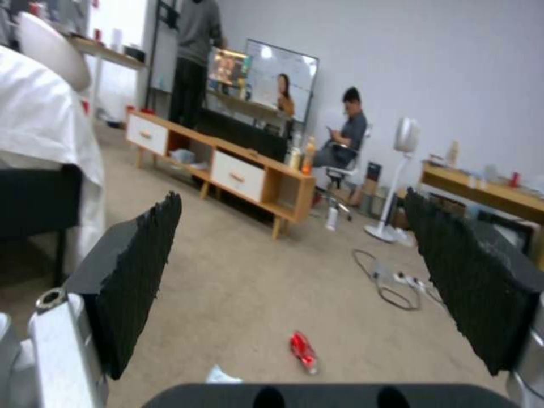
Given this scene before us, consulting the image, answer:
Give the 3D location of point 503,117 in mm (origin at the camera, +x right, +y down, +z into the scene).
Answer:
(3135, -863, 3729)

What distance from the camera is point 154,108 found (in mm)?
4222

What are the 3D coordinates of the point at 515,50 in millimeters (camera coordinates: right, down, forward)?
(3231, -1511, 3663)

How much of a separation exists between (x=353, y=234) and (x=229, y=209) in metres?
1.333

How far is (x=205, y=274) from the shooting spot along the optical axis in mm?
1297

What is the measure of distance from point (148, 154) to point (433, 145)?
12.831 feet

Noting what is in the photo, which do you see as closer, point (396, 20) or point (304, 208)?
point (304, 208)

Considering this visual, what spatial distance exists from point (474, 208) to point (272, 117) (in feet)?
9.398

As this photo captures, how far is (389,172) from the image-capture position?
4338 millimetres

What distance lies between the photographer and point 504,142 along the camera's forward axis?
12.240ft

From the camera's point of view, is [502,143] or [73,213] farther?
[502,143]

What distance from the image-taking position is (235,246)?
1.681 m

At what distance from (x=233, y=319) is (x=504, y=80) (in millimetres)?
4509

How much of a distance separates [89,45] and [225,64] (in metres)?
1.521

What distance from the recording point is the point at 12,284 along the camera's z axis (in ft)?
2.879

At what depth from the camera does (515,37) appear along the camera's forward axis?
12.013 feet

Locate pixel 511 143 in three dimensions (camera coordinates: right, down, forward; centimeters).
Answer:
(321.9, -59.1, 370.1)

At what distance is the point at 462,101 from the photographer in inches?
154.33

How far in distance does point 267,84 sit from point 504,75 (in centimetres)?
323.1

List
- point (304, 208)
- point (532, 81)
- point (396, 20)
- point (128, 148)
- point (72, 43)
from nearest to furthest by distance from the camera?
point (304, 208) → point (72, 43) → point (128, 148) → point (532, 81) → point (396, 20)

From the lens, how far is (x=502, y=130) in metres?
3.736

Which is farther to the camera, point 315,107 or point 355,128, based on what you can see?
point 315,107

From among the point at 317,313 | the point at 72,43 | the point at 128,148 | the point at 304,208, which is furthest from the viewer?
the point at 128,148
